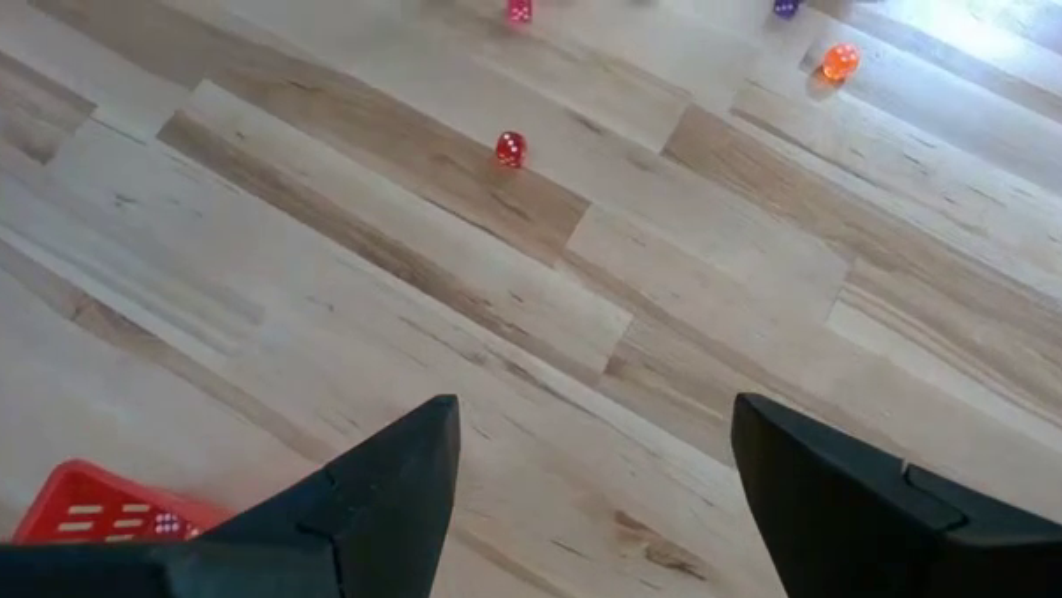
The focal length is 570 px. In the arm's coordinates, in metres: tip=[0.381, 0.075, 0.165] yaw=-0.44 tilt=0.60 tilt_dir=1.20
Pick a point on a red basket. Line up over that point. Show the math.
Red basket: pixel (92, 507)
Where the gripper would land: (589, 438)
Gap right in the picture ≈ -0.207 m
Gap up in the picture ≈ -0.031 m
Picture right, in the arm's axes = (cos(yaw), sin(yaw)) = (cos(-0.44), sin(-0.44)) = (0.905, -0.426)
Picture up, in the arm's axes = (-sin(yaw), cos(yaw)) = (0.426, 0.905)
Move = gap right × picture right + gap up × picture up = -0.207 × (0.905, -0.426) + (-0.031) × (0.426, 0.905) = (-0.201, 0.060) m
Goal = tip + move = (0.381, 0.075) + (-0.201, 0.060) = (0.180, 0.135) m
Distance to move = √((-0.201)² + 0.060²) = 0.210 m
Lined up to begin with (within 0.02 m)? 0.210 ≥ 0.02, so no
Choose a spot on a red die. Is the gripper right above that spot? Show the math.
Red die: pixel (510, 141)
Where the gripper would land: (589, 438)
Gap right in the picture ≈ -0.041 m
Gap up in the picture ≈ 0.155 m
Picture right, in the arm's axes = (cos(yaw), sin(yaw)) = (cos(-0.44), sin(-0.44)) = (0.905, -0.426)
Picture up, in the arm's axes = (-sin(yaw), cos(yaw)) = (0.426, 0.905)
Move = gap right × picture right + gap up × picture up = -0.041 × (0.905, -0.426) + 0.155 × (0.426, 0.905) = (0.029, 0.158) m
Goal = tip + move = (0.381, 0.075) + (0.029, 0.158) = (0.410, 0.233) m
Distance to move = √(0.029² + 0.158²) = 0.161 m
Lined up (within 0.02 m)? 0.161 ≥ 0.02, so no
